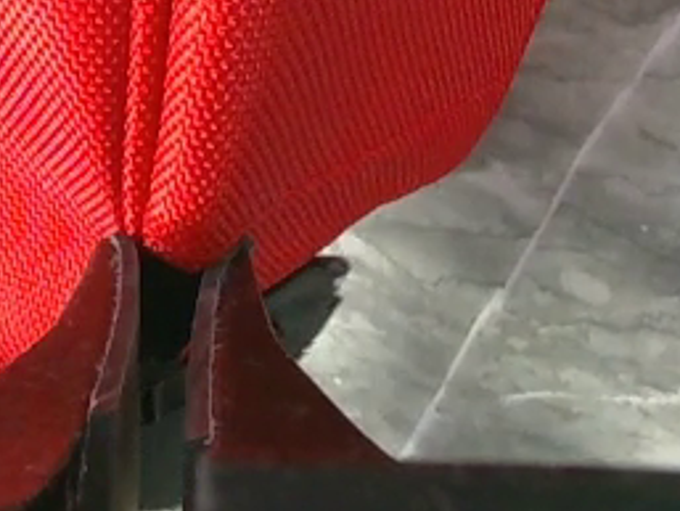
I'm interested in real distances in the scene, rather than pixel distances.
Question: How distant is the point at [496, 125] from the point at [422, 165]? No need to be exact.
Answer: Roughly 0.04 meters.

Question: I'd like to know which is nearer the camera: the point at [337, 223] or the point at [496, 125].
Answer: It looks like the point at [337, 223] is nearer.

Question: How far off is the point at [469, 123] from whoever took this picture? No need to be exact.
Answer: Approximately 0.17 meters.

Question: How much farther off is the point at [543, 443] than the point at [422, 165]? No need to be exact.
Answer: Around 0.06 meters, I think.

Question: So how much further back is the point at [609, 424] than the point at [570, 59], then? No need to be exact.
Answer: My estimate is 0.03 meters.

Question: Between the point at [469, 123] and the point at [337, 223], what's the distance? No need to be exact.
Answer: About 0.04 meters apart.

